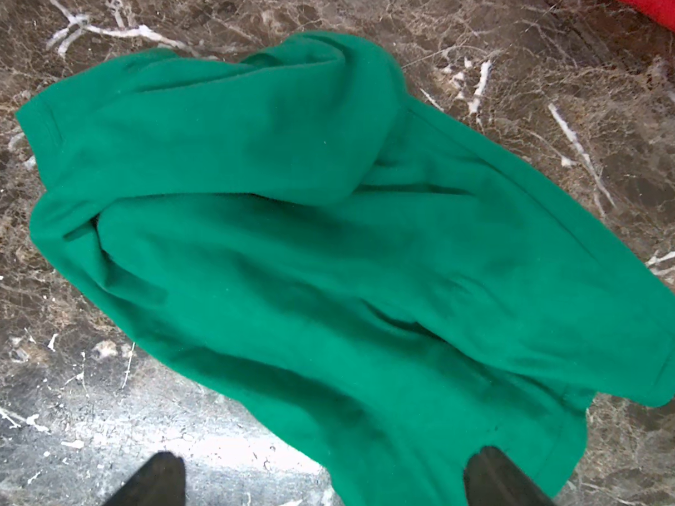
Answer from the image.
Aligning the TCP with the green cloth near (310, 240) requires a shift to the left.
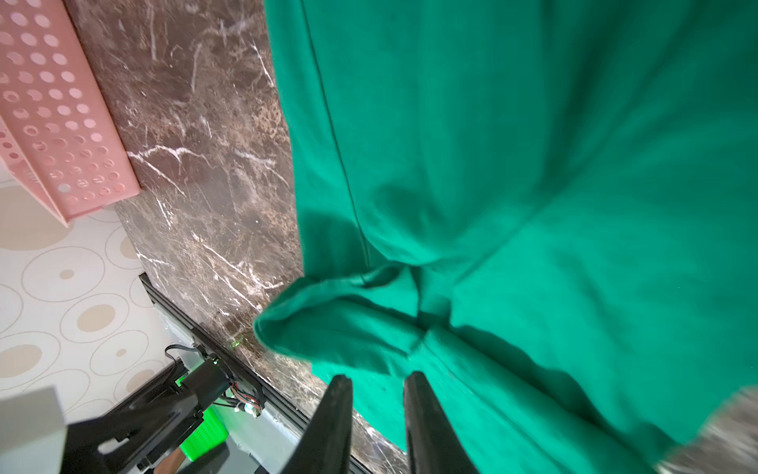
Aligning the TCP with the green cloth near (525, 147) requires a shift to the right.
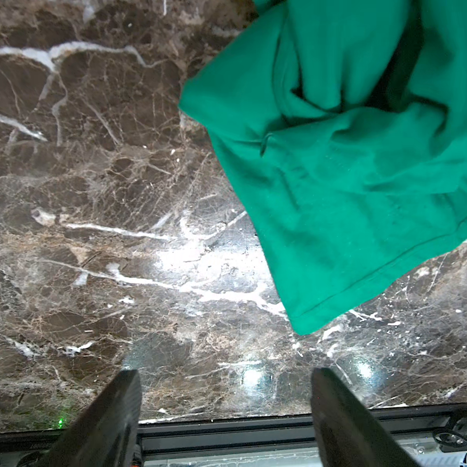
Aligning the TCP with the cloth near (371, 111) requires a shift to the right.
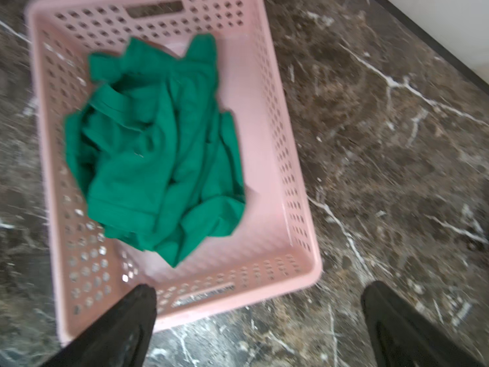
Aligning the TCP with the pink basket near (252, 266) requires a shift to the left.
